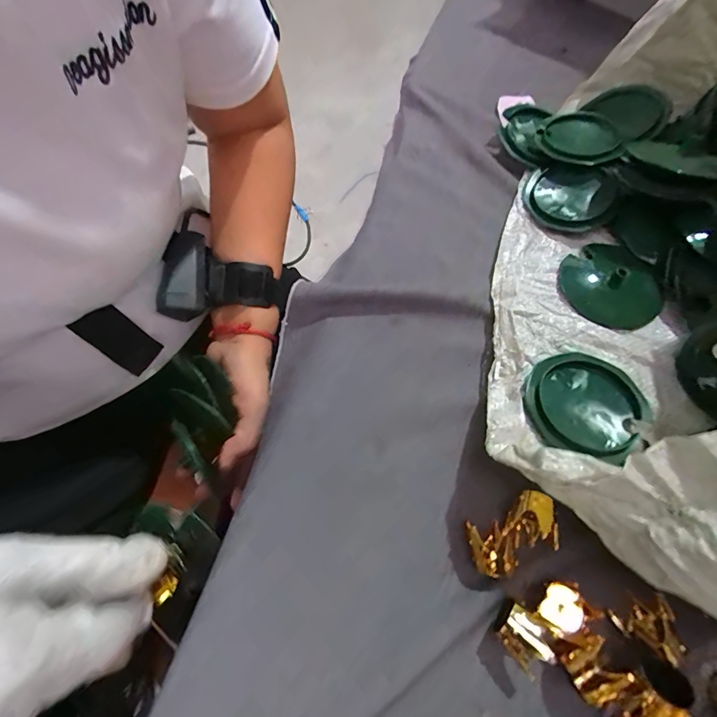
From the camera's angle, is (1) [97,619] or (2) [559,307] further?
(2) [559,307]

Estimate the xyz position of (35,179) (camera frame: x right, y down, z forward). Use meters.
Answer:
(-0.153, -0.085, 0.175)

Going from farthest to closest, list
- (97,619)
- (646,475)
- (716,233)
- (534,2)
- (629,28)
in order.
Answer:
1. (534,2)
2. (629,28)
3. (716,233)
4. (97,619)
5. (646,475)

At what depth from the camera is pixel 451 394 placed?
26.3 centimetres

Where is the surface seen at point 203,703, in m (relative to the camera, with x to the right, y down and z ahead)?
(-0.080, 0.178, 0.190)

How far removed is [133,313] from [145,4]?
0.195 m

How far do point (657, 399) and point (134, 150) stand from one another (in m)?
0.368

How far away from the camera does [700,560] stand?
14.9cm

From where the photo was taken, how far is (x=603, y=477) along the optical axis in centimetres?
16.4

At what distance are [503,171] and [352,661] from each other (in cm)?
38.8

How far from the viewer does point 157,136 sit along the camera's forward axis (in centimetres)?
22.3

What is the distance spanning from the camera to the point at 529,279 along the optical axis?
30.0 cm

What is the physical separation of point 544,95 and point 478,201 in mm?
145

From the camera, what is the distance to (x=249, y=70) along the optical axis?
25.0cm

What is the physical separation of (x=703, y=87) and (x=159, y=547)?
57.9cm

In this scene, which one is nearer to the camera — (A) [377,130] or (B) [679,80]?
(B) [679,80]

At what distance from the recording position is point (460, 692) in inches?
7.61

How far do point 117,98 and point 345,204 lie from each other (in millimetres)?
1054

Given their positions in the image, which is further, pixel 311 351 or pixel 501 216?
pixel 501 216

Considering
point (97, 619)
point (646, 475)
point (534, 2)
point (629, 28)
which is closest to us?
point (646, 475)

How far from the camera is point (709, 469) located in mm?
156

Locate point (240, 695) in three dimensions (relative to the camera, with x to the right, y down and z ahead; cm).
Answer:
(-6.0, 17.1, 18.7)

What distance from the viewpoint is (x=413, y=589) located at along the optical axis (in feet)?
0.686
